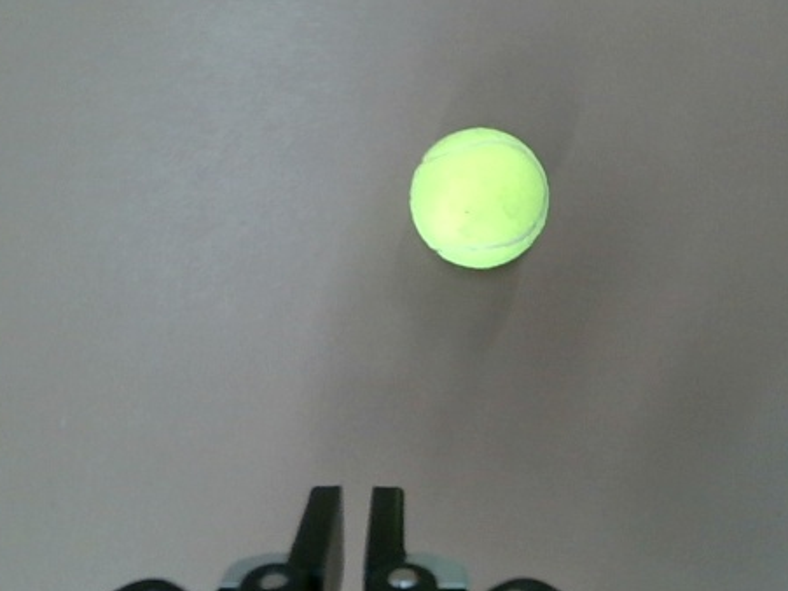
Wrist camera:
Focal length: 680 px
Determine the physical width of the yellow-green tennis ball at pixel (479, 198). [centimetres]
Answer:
The yellow-green tennis ball at pixel (479, 198) is approximately 6.4 cm in width.
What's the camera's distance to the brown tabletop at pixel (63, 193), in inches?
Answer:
The brown tabletop at pixel (63, 193) is at a depth of 13.3 in.
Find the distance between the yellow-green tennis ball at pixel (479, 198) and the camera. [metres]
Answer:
Looking through the camera, the yellow-green tennis ball at pixel (479, 198) is about 0.300 m away.
